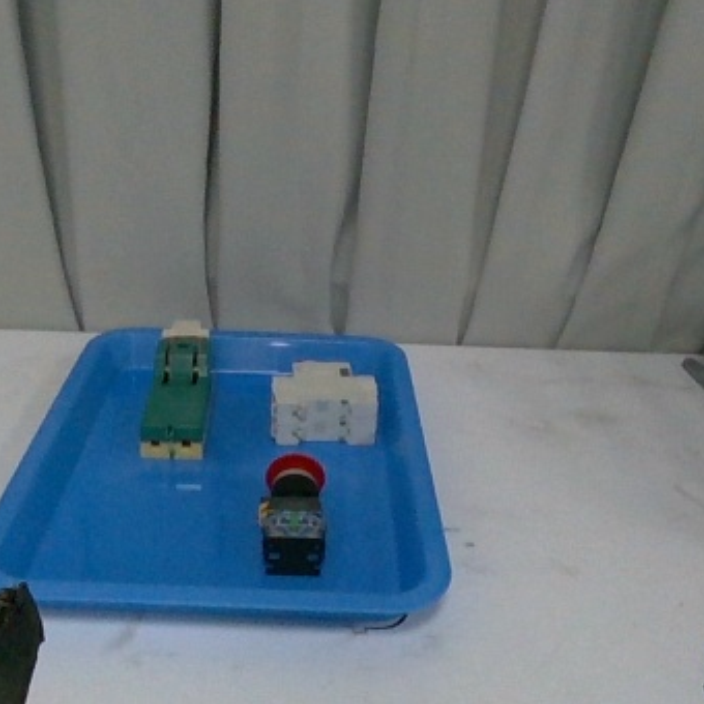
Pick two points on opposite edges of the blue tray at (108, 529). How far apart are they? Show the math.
True size ≈ 26.3 cm
Opposite edges: (19, 463), (431, 483)
Size in the image = sqrt((431 - 19)^2 + (483 - 463)^2) = 412 px
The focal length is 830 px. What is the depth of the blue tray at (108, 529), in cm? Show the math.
Distance = focal length * true size / size in the image = 830 * 26.3 / 412 = 53.0 cm
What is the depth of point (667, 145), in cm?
64.7
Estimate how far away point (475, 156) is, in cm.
65.6
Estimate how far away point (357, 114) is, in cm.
64.8
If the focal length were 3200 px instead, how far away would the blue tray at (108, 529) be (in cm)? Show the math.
Distance = focal length * true size / size in the image = 3200 * 26.3 / 412 = 204.3 cm
